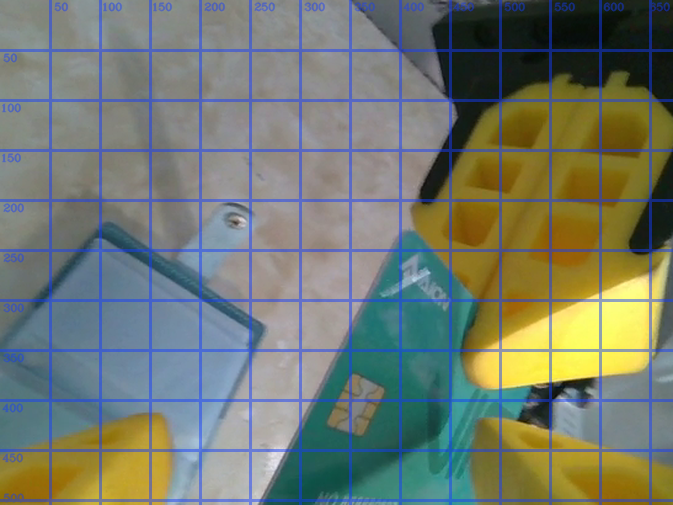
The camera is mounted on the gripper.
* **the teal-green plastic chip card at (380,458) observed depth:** 8.4 centimeters
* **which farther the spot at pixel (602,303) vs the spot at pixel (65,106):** The spot at pixel (65,106)
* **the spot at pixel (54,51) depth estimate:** 28.1 centimeters
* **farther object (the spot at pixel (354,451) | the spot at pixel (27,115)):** The spot at pixel (27,115)
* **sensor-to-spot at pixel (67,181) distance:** 24.8 centimeters
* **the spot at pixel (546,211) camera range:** 9.6 centimeters
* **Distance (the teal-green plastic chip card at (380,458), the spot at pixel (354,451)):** 0.8 centimeters
